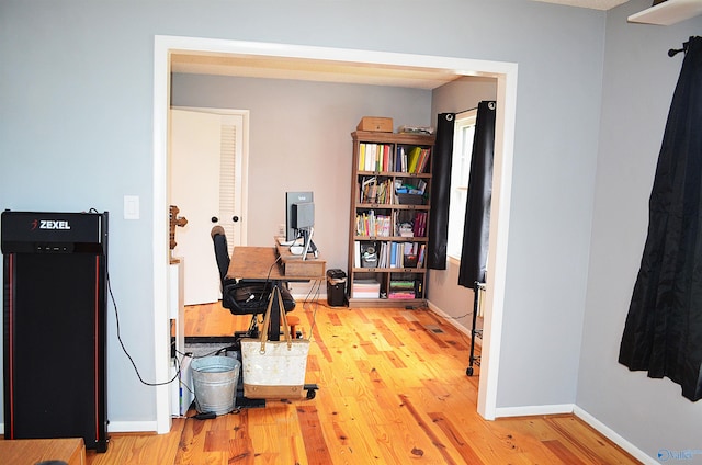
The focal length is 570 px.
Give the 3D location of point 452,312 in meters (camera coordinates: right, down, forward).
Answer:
(0.99, 0.78, 5.53)

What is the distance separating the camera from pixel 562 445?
3.04 meters

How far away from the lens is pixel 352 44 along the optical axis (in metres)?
2.96

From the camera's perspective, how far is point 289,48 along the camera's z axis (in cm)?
289

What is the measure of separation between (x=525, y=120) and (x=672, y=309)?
1254 mm

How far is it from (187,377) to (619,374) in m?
2.44

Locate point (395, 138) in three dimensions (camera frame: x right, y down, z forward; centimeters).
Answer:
(46, -98, 588)

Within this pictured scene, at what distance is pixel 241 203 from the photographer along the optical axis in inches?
238

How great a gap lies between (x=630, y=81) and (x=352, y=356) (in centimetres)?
269

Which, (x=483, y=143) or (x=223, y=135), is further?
(x=223, y=135)

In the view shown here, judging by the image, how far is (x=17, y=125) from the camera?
2.75 m

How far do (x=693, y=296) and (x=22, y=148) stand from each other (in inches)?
126

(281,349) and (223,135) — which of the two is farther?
(223,135)

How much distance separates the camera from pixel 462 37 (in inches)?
121

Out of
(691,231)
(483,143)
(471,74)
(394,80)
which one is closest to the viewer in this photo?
(691,231)

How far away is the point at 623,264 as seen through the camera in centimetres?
305

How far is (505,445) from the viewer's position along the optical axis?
9.95 ft

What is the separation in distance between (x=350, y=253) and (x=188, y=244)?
1.69 metres

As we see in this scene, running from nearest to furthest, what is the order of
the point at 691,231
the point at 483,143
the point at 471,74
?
the point at 691,231, the point at 471,74, the point at 483,143

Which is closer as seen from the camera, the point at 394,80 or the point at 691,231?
the point at 691,231

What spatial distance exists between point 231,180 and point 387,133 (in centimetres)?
172

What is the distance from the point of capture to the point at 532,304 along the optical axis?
3.33 meters

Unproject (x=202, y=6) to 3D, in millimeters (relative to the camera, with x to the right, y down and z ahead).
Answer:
(-741, -1129, 2818)
